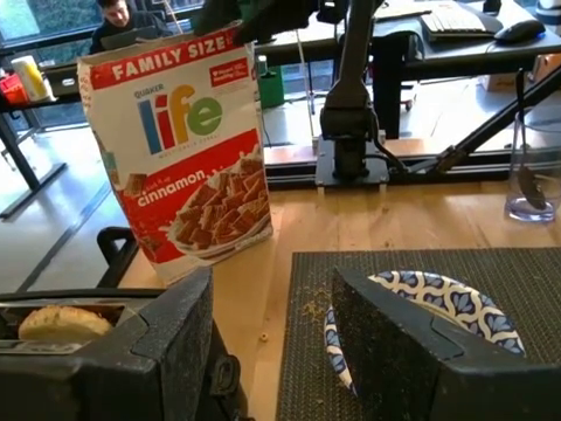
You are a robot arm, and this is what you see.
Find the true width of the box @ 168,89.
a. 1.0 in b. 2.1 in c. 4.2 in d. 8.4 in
d.
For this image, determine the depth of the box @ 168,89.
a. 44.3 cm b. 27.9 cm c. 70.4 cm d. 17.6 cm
a.
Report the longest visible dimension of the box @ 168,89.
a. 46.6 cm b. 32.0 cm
b.
